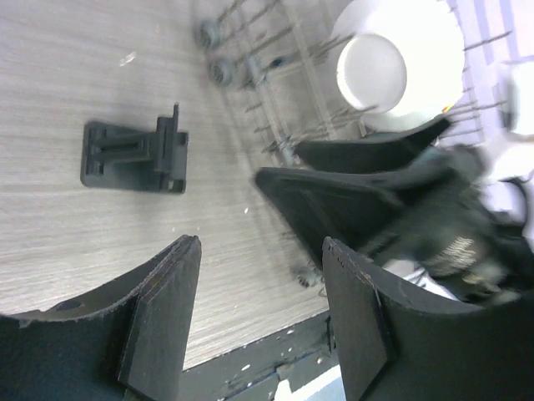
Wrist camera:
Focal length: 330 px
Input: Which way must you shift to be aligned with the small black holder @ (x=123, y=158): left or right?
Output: Left
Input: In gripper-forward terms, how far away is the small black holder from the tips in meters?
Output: Approx. 0.164 meters
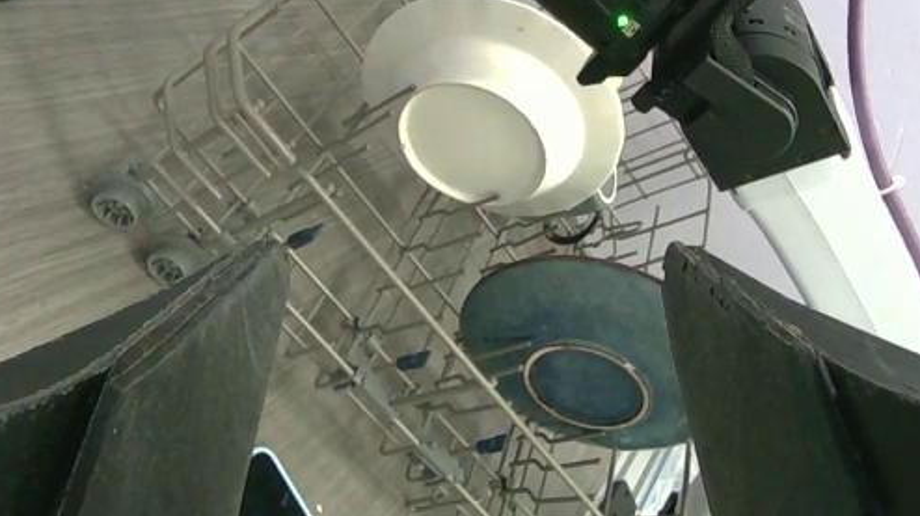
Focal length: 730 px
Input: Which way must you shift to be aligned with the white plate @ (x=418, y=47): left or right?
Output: Left
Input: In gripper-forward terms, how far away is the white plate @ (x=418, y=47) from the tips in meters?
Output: Approx. 0.311 meters
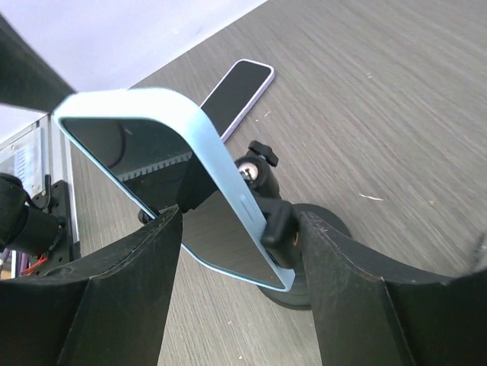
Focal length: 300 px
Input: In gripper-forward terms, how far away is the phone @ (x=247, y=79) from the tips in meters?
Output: Approx. 0.330 meters
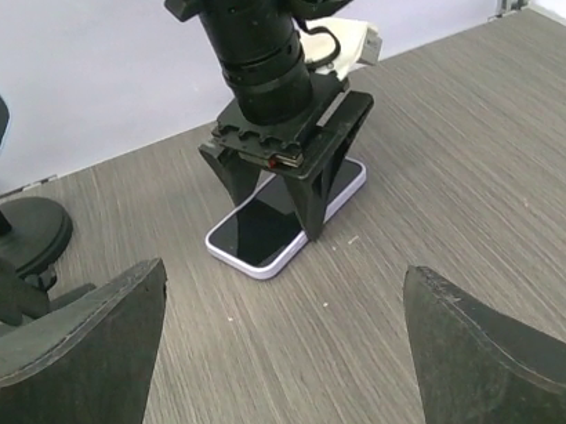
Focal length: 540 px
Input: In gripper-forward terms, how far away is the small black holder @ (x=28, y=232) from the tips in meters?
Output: Approx. 0.221 meters
